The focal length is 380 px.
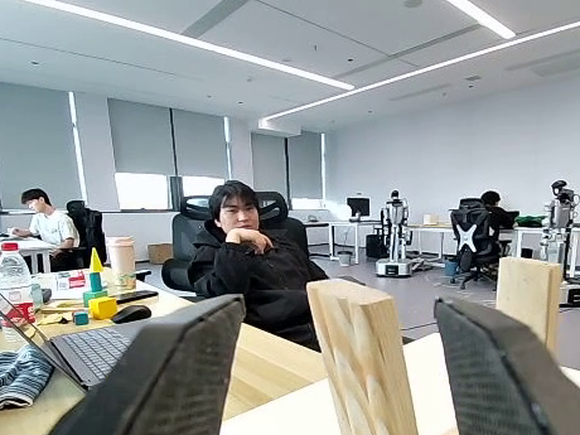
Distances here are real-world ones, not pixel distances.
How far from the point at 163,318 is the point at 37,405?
67.2 centimetres

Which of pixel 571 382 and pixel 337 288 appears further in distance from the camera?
pixel 337 288

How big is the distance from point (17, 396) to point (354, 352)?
0.652 meters

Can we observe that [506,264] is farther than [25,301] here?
No

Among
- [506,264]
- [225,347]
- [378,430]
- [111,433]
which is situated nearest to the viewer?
[111,433]

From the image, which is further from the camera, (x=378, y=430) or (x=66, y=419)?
(x=378, y=430)

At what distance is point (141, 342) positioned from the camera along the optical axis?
0.228ft

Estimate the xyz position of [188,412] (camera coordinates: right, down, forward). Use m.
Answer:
(-0.019, 0.036, 0.068)

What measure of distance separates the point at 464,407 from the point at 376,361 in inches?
2.49

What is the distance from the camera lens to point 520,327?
66 millimetres

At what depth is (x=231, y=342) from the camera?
0.090m

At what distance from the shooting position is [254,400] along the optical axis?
561mm

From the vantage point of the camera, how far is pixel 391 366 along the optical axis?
0.137 metres

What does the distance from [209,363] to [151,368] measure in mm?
17

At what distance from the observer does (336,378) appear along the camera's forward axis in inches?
6.24

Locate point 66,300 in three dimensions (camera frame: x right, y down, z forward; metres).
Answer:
(-0.674, 0.258, 1.216)

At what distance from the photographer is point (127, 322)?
964 millimetres

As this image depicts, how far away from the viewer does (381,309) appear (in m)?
0.135

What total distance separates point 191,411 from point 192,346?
0.012m

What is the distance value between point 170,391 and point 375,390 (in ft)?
0.320

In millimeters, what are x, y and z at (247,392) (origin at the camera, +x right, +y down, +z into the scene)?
(-68, 278, 585)

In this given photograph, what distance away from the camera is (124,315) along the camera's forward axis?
1005 mm

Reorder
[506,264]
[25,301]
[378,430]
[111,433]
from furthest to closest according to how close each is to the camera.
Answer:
[25,301], [506,264], [378,430], [111,433]
